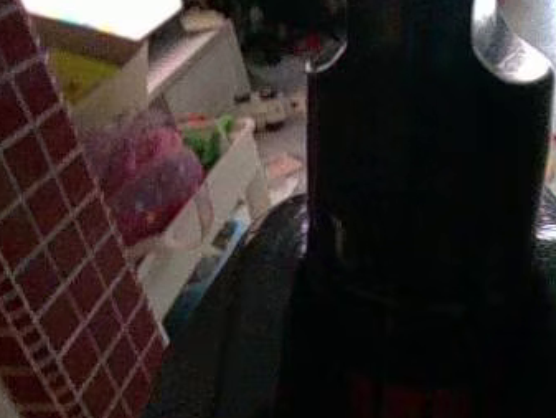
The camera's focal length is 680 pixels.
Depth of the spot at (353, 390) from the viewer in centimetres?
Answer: ~7.0cm
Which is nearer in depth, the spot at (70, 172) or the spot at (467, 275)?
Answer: The spot at (467, 275)
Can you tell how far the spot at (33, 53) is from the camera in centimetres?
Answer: ~65.3cm
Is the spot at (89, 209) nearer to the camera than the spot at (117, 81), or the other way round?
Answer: The spot at (89, 209)
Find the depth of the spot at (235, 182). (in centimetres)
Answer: ~112.1cm
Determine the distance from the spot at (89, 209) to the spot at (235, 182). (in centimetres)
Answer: ~42.4cm
